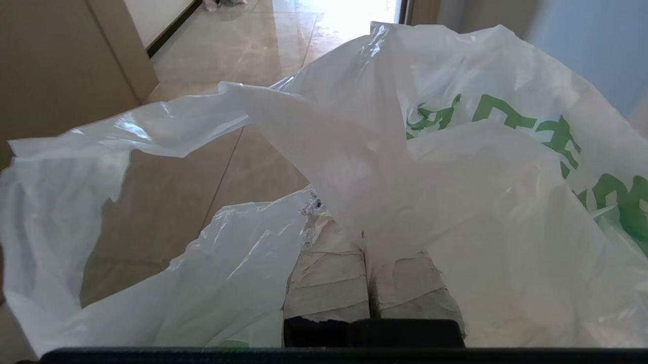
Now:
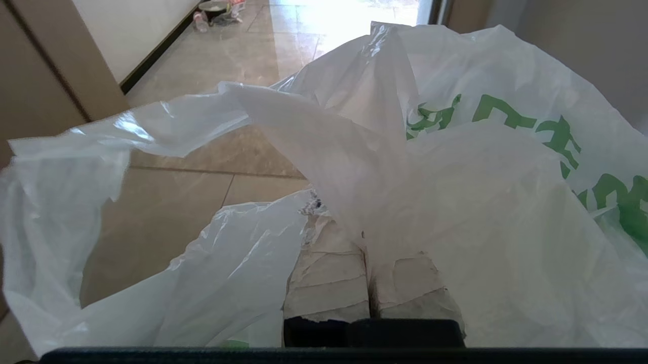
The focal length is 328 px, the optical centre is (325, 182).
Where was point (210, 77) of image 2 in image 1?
[221, 48]
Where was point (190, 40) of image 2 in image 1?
[200, 19]
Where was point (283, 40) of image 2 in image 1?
[285, 18]
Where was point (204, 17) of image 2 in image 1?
out of view
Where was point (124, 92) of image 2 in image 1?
[146, 59]
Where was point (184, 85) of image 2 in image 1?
[198, 54]
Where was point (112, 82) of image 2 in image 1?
[140, 44]
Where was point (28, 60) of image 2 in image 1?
[84, 14]
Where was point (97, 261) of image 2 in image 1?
[137, 181]
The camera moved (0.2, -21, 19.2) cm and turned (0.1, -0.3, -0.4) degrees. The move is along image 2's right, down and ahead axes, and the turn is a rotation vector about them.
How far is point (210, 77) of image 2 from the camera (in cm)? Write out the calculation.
In image 1: (221, 48)
Lens distortion: small
Without the rotation = (221, 48) rotated by (-0.1, 0.3, 0.4) degrees = (224, 48)
Shift in y = 48 - 77 = -29 px
Pixels from centre = 48 - 182 = -134 px
Depth = (focal length * move down - pixels from centre * move ahead) / shift = (328 * (-21) - (-134) * 19.2) / (-29) = (-6888 - (-2572.8)) / (-29) = -4315.2 / (-29) = 148.8 cm
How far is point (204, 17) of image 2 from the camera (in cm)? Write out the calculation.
In image 1: out of view, so can't triangulate
Depth ≈ 185.1 cm
